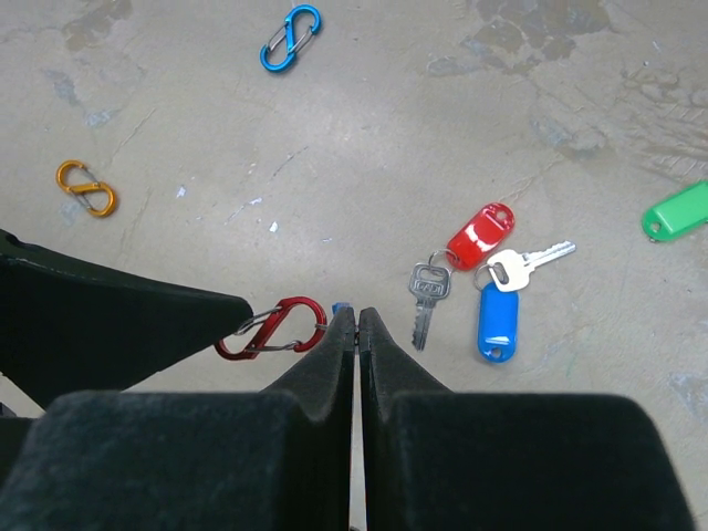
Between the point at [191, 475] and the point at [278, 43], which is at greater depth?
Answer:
The point at [278, 43].
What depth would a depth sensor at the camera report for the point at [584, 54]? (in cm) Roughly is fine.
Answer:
27 cm.
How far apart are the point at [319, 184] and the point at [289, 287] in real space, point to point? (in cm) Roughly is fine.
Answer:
7 cm.
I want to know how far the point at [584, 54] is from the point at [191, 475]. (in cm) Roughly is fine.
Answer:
32 cm.
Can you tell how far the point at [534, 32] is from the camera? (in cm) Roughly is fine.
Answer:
27 cm.
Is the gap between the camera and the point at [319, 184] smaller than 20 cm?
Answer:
No.
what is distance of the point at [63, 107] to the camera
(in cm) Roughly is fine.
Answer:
31 cm.
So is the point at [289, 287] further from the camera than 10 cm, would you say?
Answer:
Yes.
